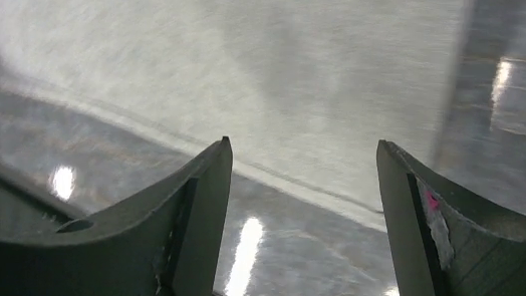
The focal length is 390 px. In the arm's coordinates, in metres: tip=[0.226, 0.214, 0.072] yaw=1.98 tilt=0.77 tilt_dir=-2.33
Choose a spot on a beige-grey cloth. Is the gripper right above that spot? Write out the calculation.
Beige-grey cloth: pixel (269, 1)
Going straight down, the gripper lands at: (346, 116)
Error right in the picture ≈ -0.042 m
Error up in the picture ≈ 0.059 m
Picture right, in the arm's axes = (cos(yaw), sin(yaw)) = (cos(1.98), sin(1.98)) = (-0.398, 0.917)
Picture up, in the arm's axes = (-sin(yaw), cos(yaw)) = (-0.917, -0.398)
Move = error right × picture right + error up × picture up = -0.042 × (-0.398, 0.917) + 0.059 × (-0.917, -0.398) = (-0.037, -0.062) m
New position = tip + move = (0.226, 0.214) + (-0.037, -0.062) = (0.189, 0.152) m
Length of the move = √((-0.037)² + (-0.062)²) = 0.072 m
Lined up (within 0.02 m)? 0.072 ≥ 0.02, so no
